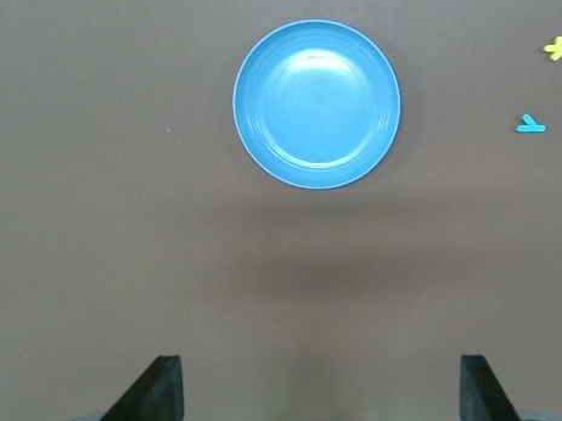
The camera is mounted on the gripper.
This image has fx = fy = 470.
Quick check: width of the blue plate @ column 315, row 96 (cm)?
around 19.6 centimetres
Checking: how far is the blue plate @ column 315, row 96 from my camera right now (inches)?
around 22.4 inches
